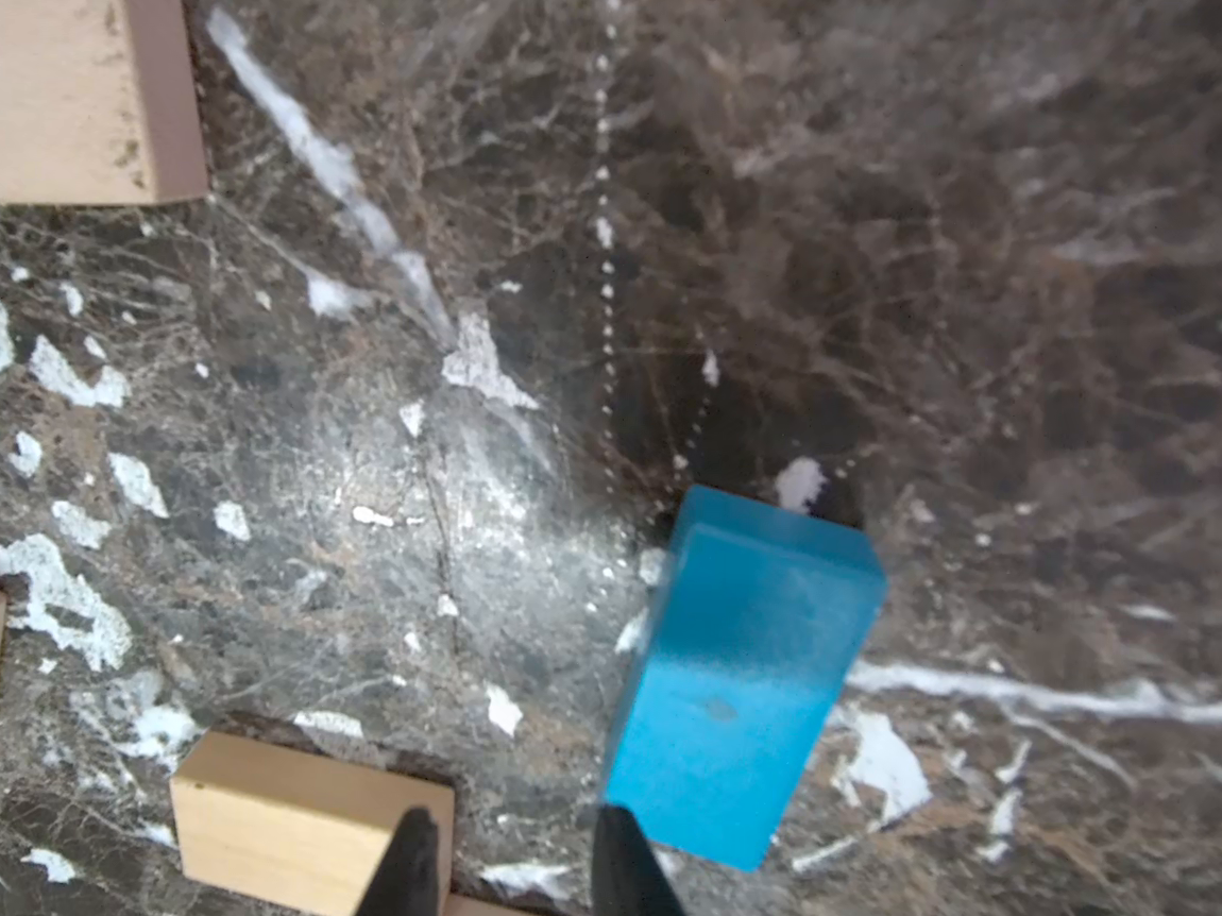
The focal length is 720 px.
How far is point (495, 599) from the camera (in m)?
0.137
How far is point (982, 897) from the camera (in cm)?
13.7
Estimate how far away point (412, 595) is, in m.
0.141
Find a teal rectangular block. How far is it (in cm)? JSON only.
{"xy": [776, 581], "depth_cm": 10.7}
